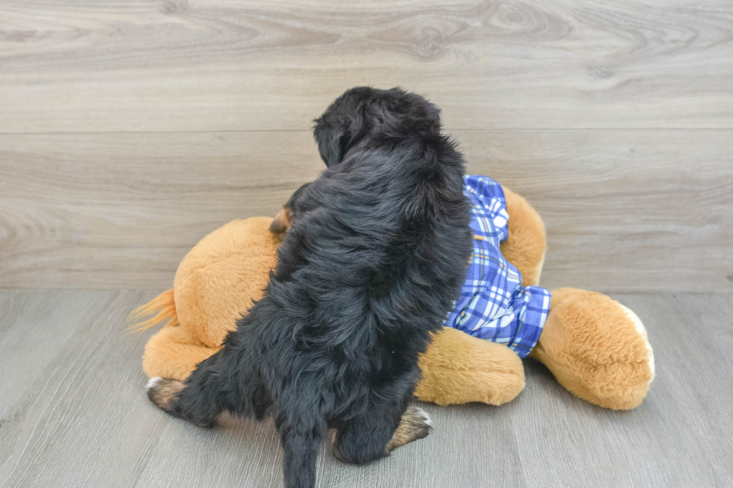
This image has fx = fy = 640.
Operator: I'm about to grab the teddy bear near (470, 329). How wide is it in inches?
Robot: 8.3
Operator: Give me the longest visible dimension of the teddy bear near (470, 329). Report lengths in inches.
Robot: 18.5
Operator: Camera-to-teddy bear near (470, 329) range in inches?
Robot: 23.1
